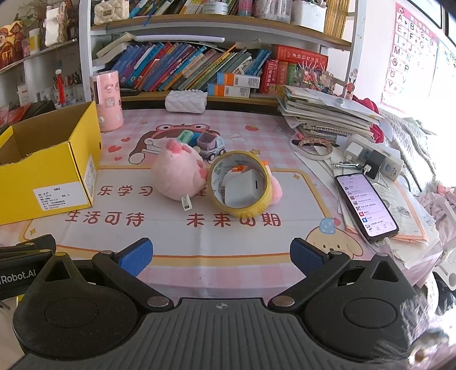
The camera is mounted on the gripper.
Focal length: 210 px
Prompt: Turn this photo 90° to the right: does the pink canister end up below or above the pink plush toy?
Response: Above.

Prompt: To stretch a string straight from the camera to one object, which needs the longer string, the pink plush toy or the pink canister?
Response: The pink canister.

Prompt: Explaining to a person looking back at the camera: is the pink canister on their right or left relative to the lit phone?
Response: Right.

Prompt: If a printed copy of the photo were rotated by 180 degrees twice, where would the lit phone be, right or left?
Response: Right.

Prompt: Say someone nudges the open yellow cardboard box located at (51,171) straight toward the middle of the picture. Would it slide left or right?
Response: Right.

